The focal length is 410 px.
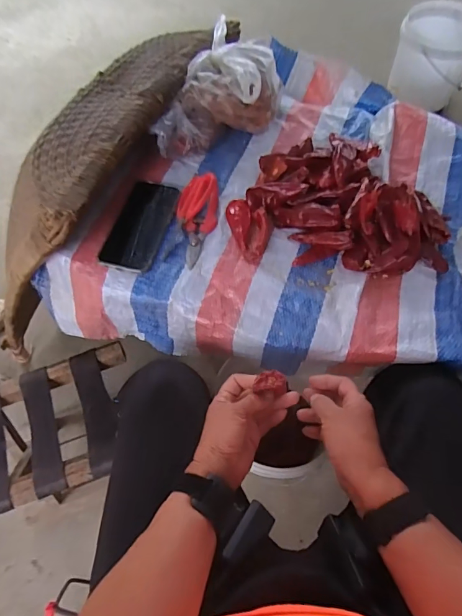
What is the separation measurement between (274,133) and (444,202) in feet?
0.994

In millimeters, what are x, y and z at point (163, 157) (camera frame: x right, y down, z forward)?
(-109, -243, 655)

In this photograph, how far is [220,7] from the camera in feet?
5.769

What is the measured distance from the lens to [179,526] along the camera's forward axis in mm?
358

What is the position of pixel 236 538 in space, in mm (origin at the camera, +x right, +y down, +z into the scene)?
(6, 219, 389)

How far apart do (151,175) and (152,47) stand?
0.779 ft

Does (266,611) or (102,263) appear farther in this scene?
(102,263)

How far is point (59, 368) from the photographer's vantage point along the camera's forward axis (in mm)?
724

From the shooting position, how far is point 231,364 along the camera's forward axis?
2.547ft

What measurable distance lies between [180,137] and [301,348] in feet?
1.278

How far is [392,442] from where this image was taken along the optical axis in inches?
18.15

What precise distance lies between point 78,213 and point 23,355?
0.633 m

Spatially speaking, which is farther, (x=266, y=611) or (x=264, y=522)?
(x=264, y=522)

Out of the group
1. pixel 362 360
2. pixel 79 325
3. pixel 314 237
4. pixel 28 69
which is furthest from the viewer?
pixel 28 69

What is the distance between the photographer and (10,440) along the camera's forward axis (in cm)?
72.7

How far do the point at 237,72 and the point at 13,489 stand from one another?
2.350ft

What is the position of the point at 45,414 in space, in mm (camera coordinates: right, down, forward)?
(-308, 177, 680)

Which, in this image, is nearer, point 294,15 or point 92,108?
point 92,108

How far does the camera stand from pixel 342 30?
65.47 inches

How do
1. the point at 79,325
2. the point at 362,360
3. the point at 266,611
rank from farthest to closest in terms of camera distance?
the point at 79,325, the point at 362,360, the point at 266,611

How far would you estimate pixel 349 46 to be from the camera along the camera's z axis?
1.680 meters

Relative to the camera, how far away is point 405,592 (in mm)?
347

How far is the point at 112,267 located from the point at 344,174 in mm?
363
